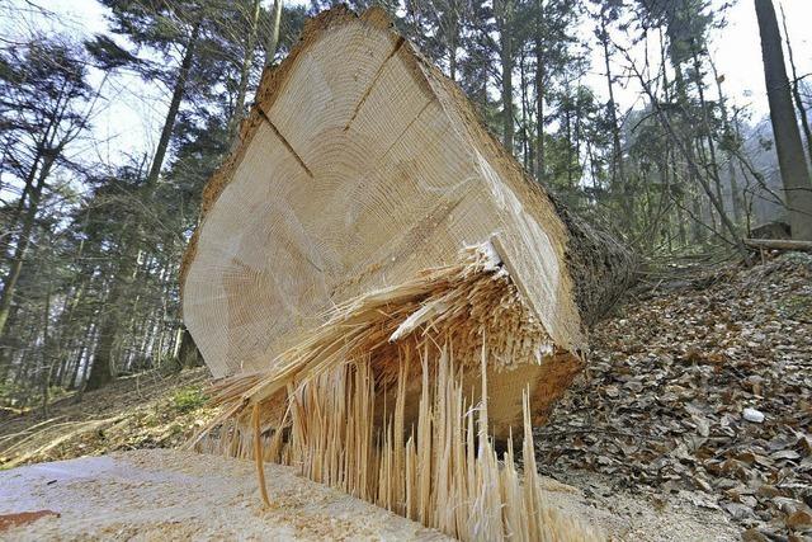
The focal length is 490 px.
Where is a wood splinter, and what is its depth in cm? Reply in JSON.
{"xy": [259, 456], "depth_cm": 75.5}
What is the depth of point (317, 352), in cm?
92.4
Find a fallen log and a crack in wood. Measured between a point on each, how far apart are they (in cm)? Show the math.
Fallen log: pixel (376, 207), depth ~ 107.5 cm
Crack in wood: pixel (374, 80), depth ~ 102.0 cm
Gap in the image plane ~ 25.6 cm
Depth gap = 107.5 - 102.0 = 5.5 cm
Distance = sqrt(gap in the image plane**2 + depth gap**2) = sqrt(25.6**2 + 5.5**2) = 26.2 cm
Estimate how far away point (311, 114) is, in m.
1.143
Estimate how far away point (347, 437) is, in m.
0.928
